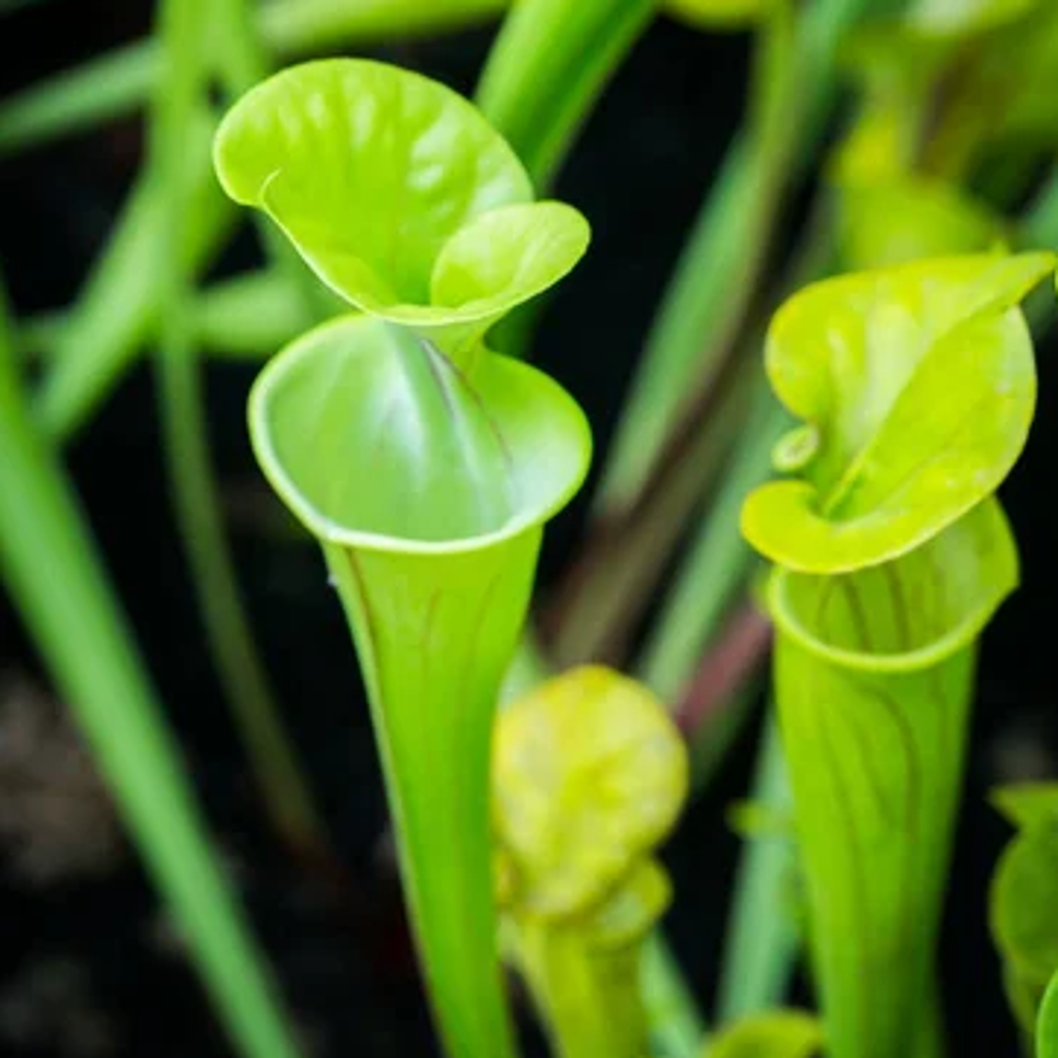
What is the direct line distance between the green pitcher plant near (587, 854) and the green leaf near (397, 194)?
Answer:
172 millimetres
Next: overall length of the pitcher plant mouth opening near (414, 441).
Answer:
61 millimetres
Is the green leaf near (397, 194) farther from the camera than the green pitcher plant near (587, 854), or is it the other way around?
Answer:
The green pitcher plant
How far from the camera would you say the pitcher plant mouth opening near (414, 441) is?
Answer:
517 millimetres
